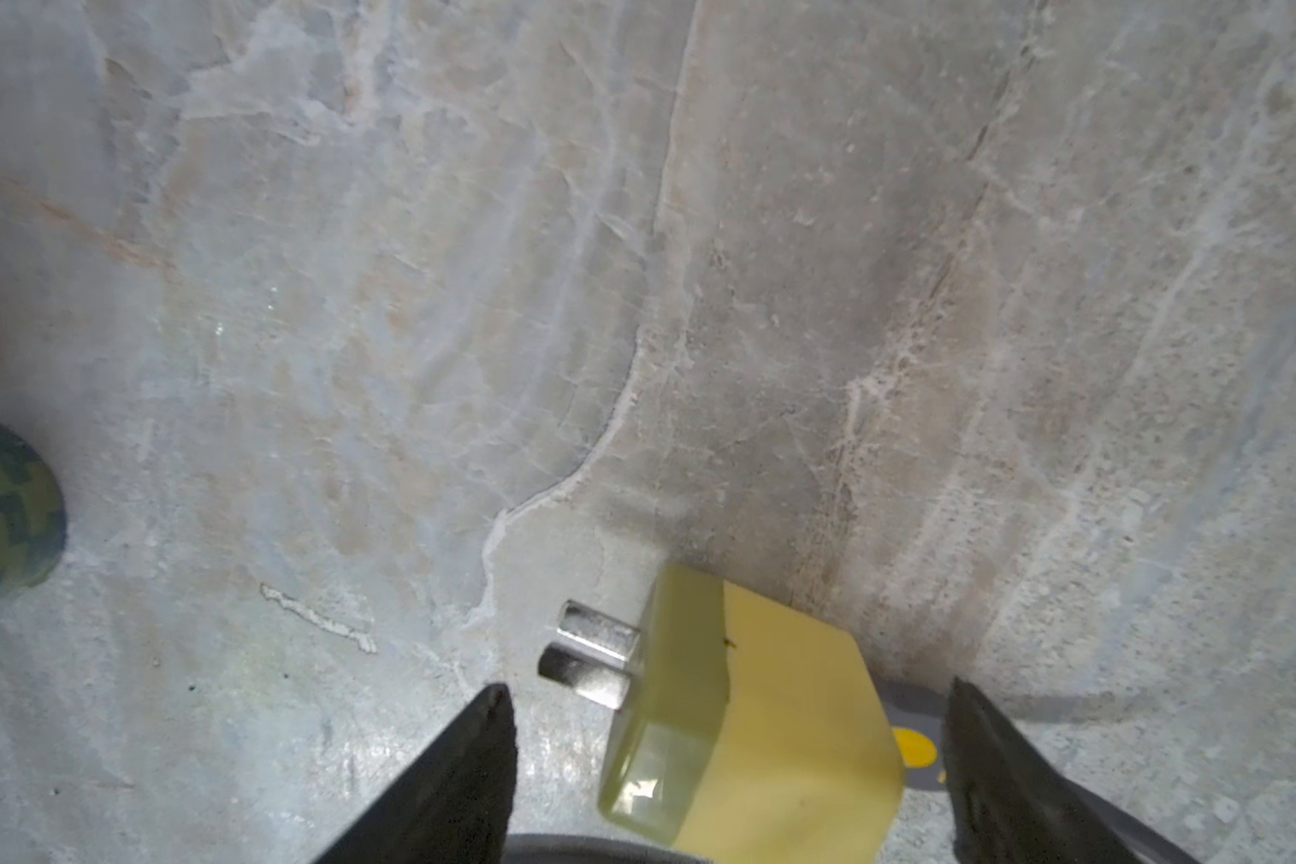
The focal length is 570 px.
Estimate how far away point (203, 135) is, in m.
0.12
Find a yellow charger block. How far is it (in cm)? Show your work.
Location: (753, 769)
Endpoints: (630, 690), (904, 784)
Size in the image = √((904 - 630)² + (784 - 690)²) = 290 px
Physical size ≈ 4.7 cm
Depth = focal length · physical size / size in the image = 570 · 4.7 / 290 = 9.2 cm
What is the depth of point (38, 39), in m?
0.12
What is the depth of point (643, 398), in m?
0.12
